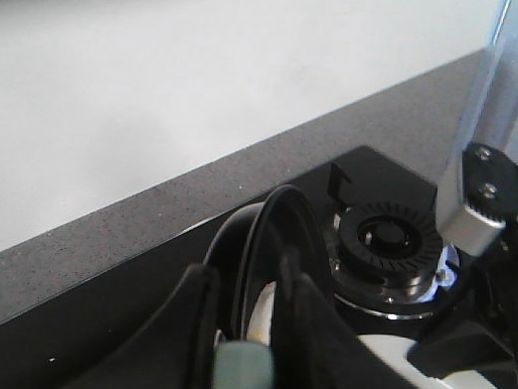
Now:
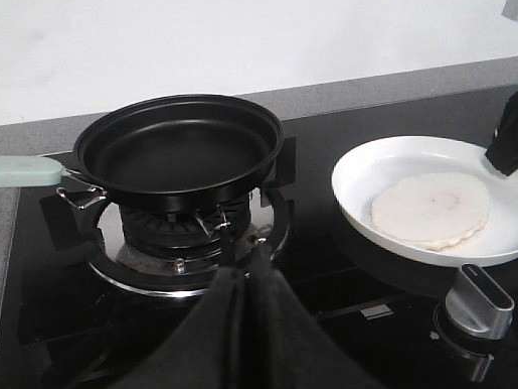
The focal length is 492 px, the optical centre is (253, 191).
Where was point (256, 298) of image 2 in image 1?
on the gripper
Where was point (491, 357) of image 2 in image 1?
out of view
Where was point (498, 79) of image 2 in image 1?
[301, 157]
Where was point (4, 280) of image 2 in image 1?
out of view
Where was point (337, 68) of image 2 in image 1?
[139, 180]
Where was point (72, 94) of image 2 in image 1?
out of view
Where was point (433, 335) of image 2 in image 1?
out of view
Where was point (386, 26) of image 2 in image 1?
[183, 130]
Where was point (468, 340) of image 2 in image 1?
out of view
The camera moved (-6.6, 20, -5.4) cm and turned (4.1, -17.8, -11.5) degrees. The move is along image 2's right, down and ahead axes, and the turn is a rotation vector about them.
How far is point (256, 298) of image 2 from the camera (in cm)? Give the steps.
Match in image 1: it moves with the camera, so can't triangulate
Depth ≈ 9.7 cm
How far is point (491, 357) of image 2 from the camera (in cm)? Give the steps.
Match in image 1: out of view, so can't triangulate
Depth ≈ 32.3 cm
